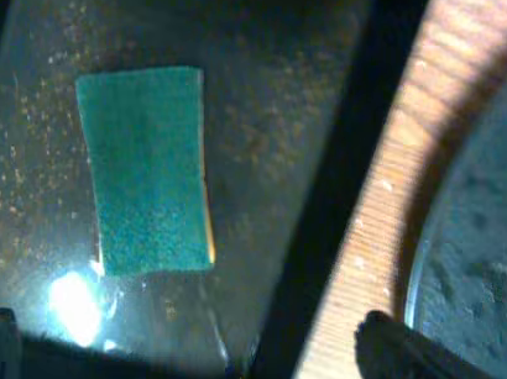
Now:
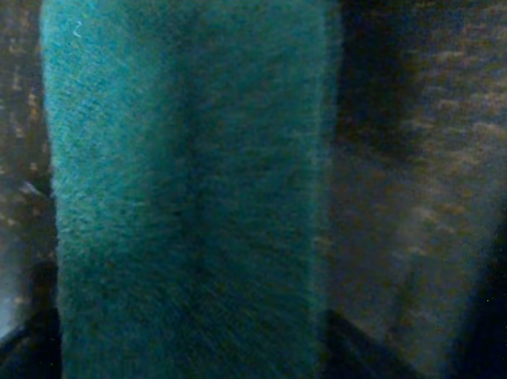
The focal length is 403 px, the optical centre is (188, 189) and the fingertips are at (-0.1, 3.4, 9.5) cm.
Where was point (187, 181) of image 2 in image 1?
[144, 153]
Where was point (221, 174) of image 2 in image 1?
[159, 149]
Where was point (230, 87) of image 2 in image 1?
[159, 111]
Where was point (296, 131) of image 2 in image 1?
[189, 127]
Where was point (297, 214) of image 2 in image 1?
[192, 164]
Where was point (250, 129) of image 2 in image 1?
[169, 128]
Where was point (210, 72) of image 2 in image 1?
[150, 106]
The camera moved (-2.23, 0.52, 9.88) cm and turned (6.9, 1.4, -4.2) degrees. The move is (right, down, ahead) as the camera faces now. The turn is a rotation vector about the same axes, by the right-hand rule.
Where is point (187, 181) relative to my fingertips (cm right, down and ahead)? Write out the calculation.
Match in image 1: (144, 153)
Lens distortion: small
Without the rotation = (144, 153) rotated by (-6.9, -1.4, 4.2) degrees = (135, 198)
Shift in x = 135 - 187 = -52 px
Pixels from centre = 135 - 188 = -53 px
Depth = (focal length · move right - pixels from centre · move ahead) / shift = (403 · (-2.23) - (-53) · 9.88) / (-52) = (-898.69 - (-523.64)) / (-52) = -375.05 / (-52) = 7.2 cm
Right of the camera = (x - centre x) · depth / focal length = (187 - 188) · 7.2 / 403 = 0.0 cm
Down from the camera = (y - centre y) · depth / focal length = (181 - 189) · 7.2 / 403 = -0.1 cm
From the fingertips = (right, down, depth) - fingertips = (0.0, -0.1, 7.2) - (-0.1, 3.4, 9.5) = (0.1, -3.5, -2.3) cm
Between the fingers? no
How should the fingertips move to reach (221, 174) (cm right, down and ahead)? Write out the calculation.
Match in image 1: (159, 149)
Lens distortion: small
Without the rotation = (159, 149) rotated by (-6.9, -1.4, 4.2) degrees = (150, 195)
Shift in x = 150 - 221 = -71 px
Pixels from centre = 150 - 188 = -38 px
Depth = (focal length · move right - pixels from centre · move ahead) / shift = (403 · (-2.23) - (-38) · 9.88) / (-71) = (-898.69 - (-375.44)) / (-71) = -523.25 / (-71) = 7.4 cm
Right of the camera = (x - centre x) · depth / focal length = (221 - 188) · 7.4 / 403 = 0.6 cm
Down from the camera = (y - centre y) · depth / focal length = (174 - 189) · 7.4 / 403 = -0.3 cm
From the fingertips = (right, down, depth) - fingertips = (0.6, -0.3, 7.4) - (-0.1, 3.4, 9.5) = (0.7, -3.7, -2.1) cm
Between the fingers? no
